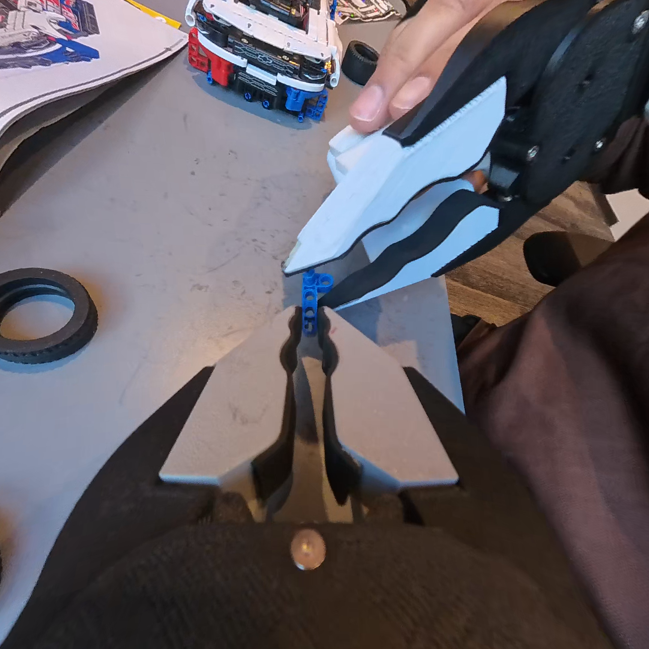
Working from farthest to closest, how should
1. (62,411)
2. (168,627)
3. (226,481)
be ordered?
(62,411) → (226,481) → (168,627)

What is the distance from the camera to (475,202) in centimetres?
14.5

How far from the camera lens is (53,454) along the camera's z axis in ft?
0.38

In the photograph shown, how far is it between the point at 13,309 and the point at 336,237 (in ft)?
0.49

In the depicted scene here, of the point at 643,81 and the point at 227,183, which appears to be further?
the point at 227,183

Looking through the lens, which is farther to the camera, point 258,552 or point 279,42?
point 279,42

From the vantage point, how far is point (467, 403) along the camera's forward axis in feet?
0.82

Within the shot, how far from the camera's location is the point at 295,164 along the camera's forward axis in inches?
10.17

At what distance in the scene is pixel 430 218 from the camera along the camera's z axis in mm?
157

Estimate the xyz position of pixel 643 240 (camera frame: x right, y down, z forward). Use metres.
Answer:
(0.223, -0.058, 0.227)

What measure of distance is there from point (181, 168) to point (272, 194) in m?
0.06

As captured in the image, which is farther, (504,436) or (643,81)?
(504,436)

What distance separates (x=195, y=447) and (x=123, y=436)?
0.09 m

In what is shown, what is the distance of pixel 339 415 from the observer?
0.08 metres

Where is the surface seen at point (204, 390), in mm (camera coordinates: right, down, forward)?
(-35, 19, 84)

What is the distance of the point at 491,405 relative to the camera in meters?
0.23

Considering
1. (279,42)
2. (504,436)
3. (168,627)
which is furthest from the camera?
(279,42)

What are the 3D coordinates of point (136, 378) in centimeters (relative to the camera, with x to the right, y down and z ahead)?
(-9.1, 2.6, 14.0)

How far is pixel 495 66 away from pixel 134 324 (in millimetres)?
180

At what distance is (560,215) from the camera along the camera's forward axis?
2.13 metres

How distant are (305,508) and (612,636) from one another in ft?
0.54

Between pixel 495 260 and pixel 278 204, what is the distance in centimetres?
165.4

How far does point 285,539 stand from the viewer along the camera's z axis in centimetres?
4.9
